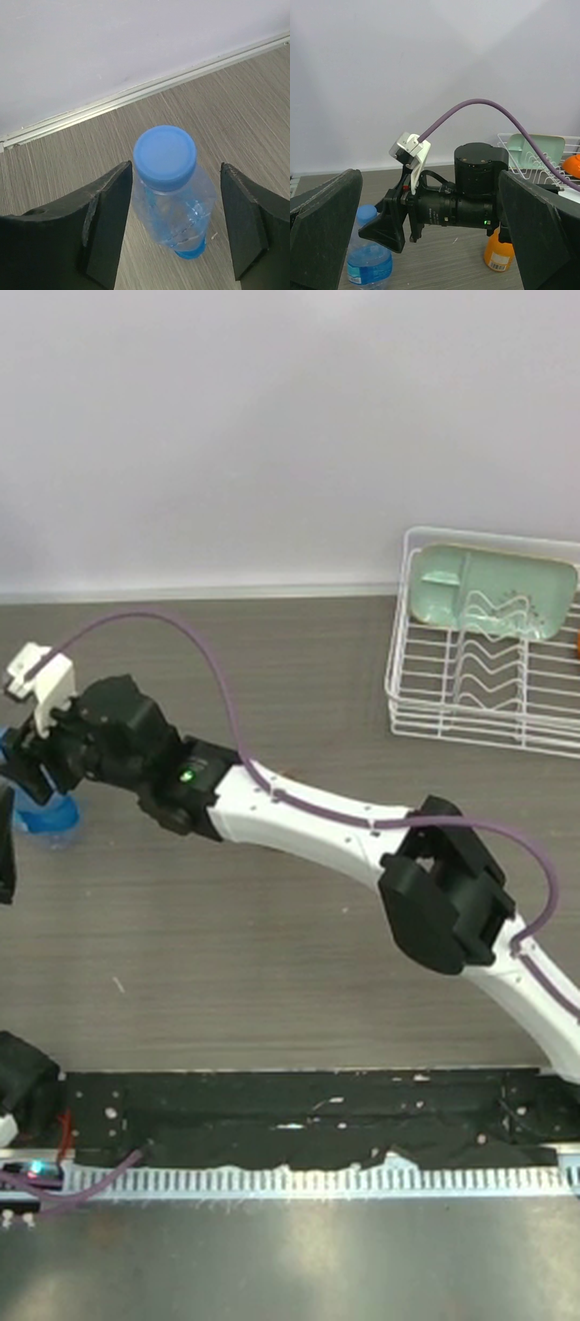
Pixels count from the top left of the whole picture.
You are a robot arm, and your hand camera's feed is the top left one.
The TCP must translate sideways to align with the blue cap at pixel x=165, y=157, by 0.4 cm to the left.
